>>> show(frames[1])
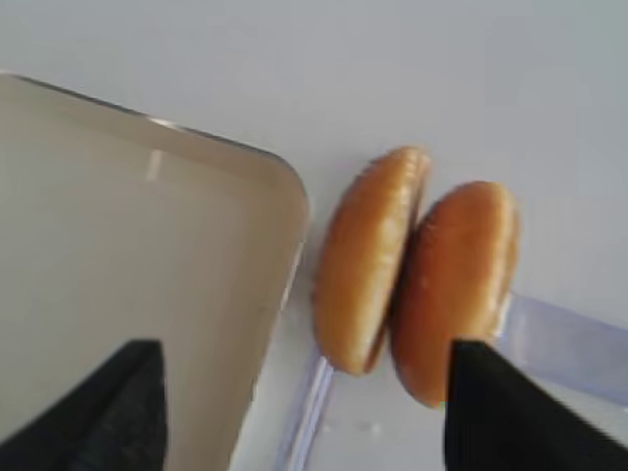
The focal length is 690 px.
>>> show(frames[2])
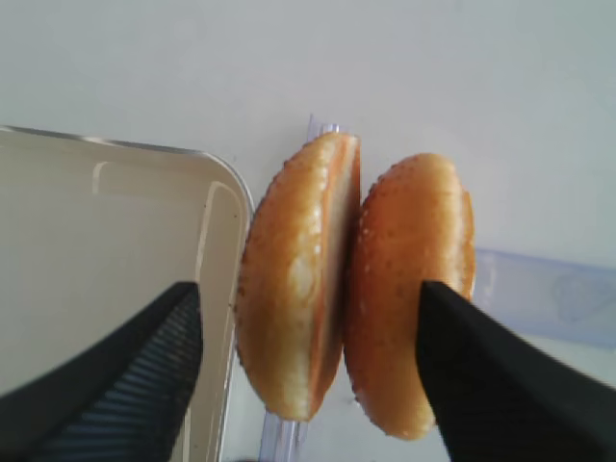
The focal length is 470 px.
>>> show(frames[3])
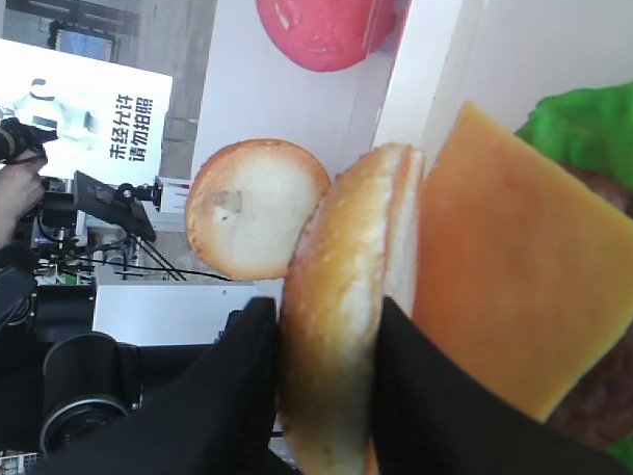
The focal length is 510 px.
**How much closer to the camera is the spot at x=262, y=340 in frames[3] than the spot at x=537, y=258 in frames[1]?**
23.5 centimetres

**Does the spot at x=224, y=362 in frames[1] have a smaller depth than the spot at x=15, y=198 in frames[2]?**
nope

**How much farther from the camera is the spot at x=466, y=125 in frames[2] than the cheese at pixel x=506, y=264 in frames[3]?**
5.7 centimetres

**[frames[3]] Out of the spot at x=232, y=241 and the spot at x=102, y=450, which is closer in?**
the spot at x=102, y=450

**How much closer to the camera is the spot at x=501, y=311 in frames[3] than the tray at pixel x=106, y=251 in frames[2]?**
8.6 centimetres

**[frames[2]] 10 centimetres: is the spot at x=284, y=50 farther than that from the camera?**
yep

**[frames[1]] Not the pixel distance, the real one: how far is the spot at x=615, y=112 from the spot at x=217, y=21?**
20.5 centimetres

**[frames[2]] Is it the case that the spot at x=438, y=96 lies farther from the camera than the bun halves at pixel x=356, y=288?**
yep

